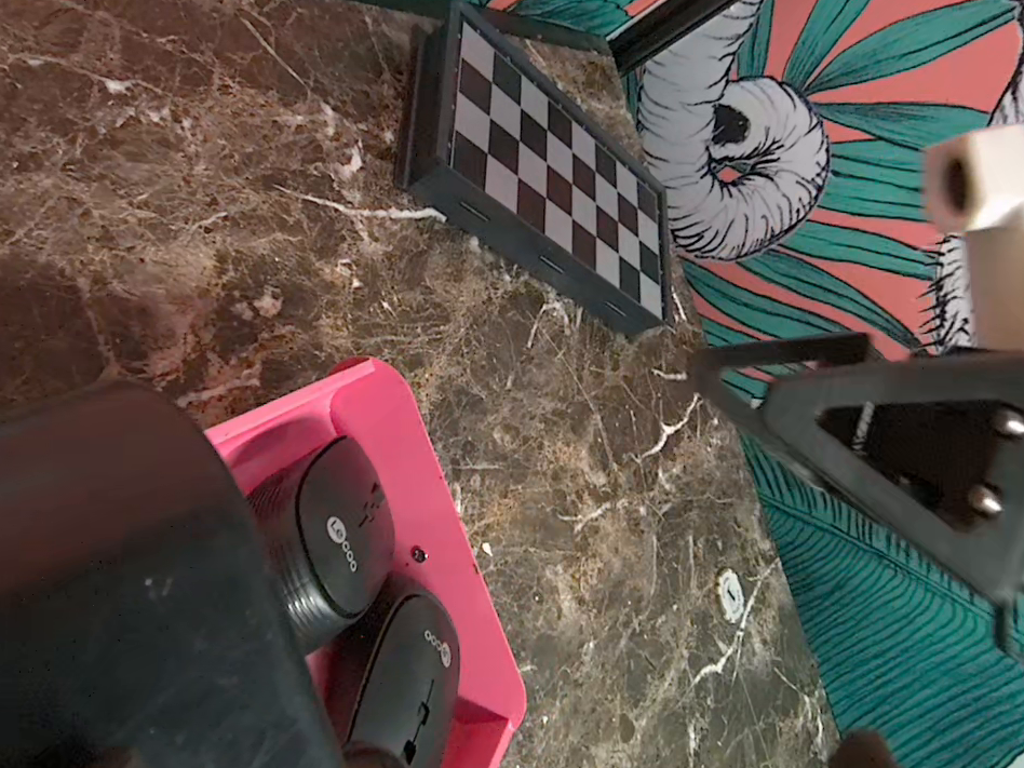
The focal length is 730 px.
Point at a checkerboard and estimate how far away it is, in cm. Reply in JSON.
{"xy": [514, 164], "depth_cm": 47.0}
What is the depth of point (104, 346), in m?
0.296
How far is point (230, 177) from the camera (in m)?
0.358
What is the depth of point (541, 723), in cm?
41.6
